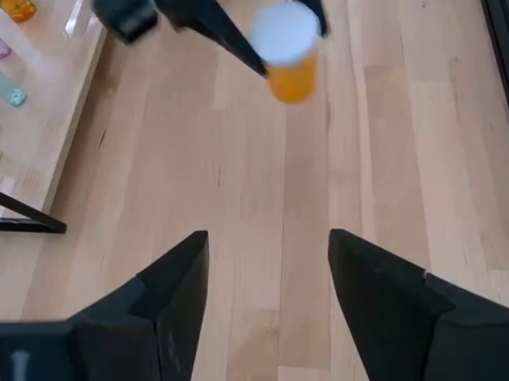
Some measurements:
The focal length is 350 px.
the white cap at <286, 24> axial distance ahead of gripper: 15 centimeters.
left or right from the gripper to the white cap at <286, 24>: Right.
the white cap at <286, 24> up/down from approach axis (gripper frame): 8 centimeters up.
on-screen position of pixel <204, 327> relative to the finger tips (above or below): Below.
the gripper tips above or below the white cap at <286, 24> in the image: Below.
